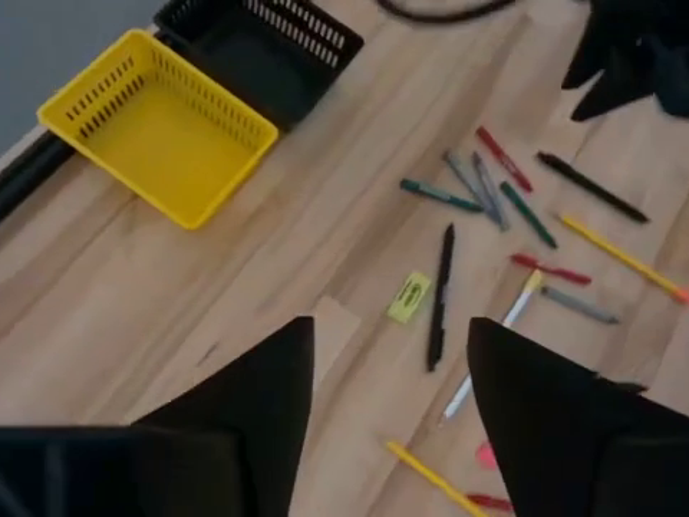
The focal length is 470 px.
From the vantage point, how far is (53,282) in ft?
1.243

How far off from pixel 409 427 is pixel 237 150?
293 mm

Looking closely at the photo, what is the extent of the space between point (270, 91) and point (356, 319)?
0.776 feet

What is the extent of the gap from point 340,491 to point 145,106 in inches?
14.82

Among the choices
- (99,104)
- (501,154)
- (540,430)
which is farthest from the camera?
(501,154)

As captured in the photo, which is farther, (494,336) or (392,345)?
(392,345)

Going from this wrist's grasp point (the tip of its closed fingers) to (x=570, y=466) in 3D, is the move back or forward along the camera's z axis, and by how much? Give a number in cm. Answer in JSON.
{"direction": "back", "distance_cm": 4.4}

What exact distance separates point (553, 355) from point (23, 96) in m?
1.549

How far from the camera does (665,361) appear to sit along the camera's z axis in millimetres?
464

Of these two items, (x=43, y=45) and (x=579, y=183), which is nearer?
(x=579, y=183)

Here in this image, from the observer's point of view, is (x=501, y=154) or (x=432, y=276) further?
(x=501, y=154)

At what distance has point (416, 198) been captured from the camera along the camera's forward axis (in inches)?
18.05

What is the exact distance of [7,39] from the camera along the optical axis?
1298 millimetres

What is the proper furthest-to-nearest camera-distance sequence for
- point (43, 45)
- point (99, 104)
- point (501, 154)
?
point (43, 45), point (501, 154), point (99, 104)

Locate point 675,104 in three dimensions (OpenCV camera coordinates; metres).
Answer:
(0.177, -0.083, 0.242)

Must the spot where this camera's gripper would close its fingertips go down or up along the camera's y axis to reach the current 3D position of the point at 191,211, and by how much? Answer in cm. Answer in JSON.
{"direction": "up", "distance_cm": 6.1}

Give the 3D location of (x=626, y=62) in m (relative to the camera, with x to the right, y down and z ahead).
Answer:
(0.179, -0.124, 0.288)

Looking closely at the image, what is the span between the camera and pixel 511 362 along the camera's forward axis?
0.270 feet

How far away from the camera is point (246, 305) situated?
402 millimetres

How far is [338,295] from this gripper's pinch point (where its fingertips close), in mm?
311

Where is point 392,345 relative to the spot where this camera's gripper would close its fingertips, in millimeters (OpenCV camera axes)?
(30, 58, 307)

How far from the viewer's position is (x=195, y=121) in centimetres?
43.3

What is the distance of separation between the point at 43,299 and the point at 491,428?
38.9cm

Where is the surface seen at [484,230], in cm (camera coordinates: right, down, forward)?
(14.1, -2.8, 46.4)

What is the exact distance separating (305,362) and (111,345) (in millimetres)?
339

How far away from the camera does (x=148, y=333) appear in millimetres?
382

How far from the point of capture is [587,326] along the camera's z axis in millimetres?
457
